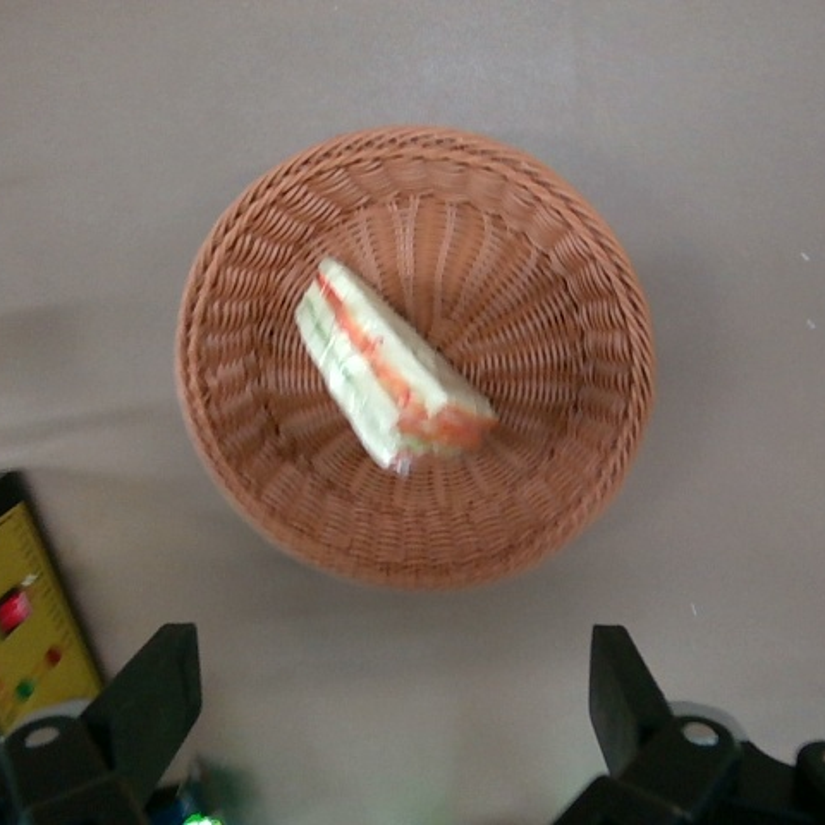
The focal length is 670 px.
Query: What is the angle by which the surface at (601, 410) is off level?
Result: 61 degrees.
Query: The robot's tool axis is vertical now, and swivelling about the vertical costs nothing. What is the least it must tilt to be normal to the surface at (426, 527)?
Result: 57 degrees.
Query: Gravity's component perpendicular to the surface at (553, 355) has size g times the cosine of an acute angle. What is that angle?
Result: 6 degrees.
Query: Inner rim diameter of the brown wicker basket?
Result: 11 inches.
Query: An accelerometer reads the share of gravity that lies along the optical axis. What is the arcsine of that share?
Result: 69 degrees.
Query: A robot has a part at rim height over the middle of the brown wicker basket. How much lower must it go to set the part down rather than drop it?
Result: 2 inches.
